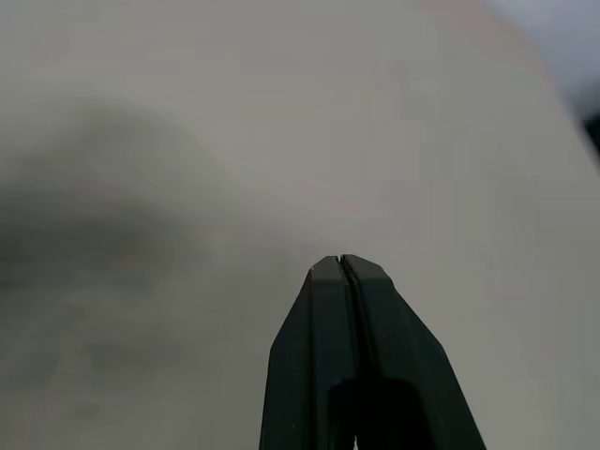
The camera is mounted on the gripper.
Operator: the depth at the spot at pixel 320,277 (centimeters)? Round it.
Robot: 8 cm.
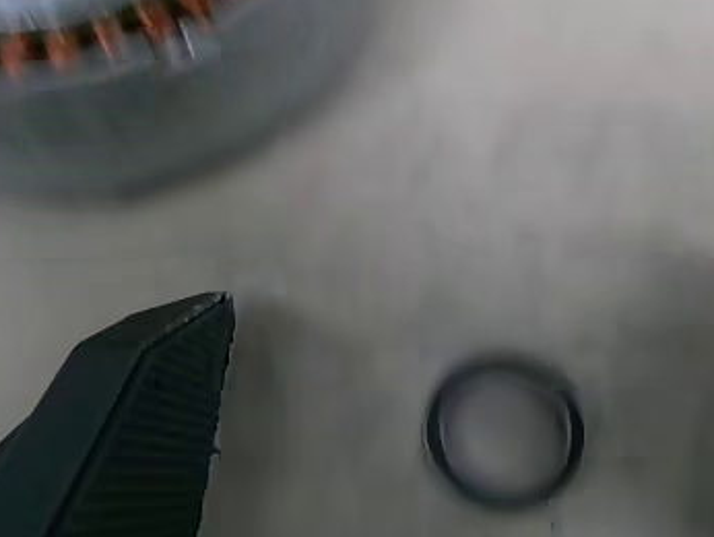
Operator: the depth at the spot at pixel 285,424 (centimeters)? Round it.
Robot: 10 cm.
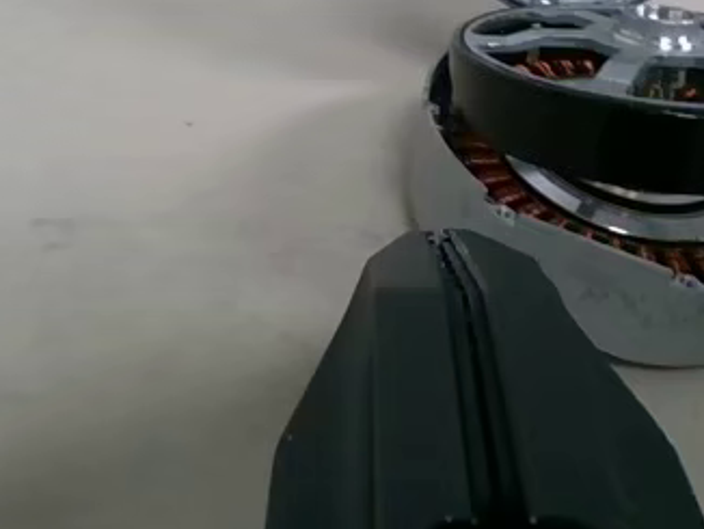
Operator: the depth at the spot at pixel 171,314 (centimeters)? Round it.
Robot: 16 cm.
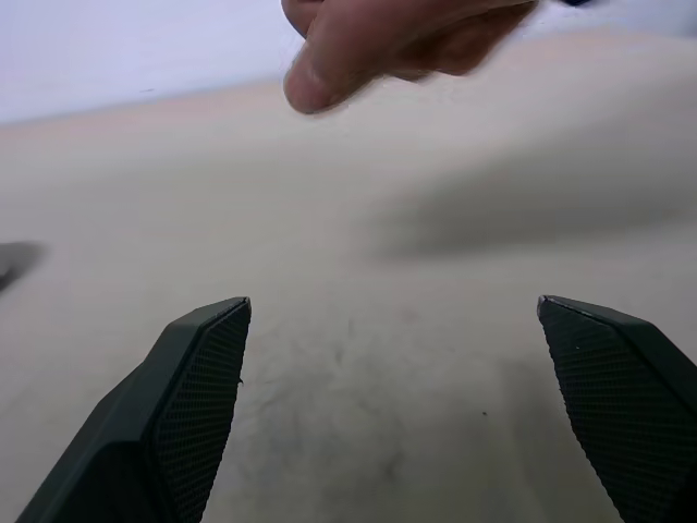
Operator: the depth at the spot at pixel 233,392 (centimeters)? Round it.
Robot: 9 cm.
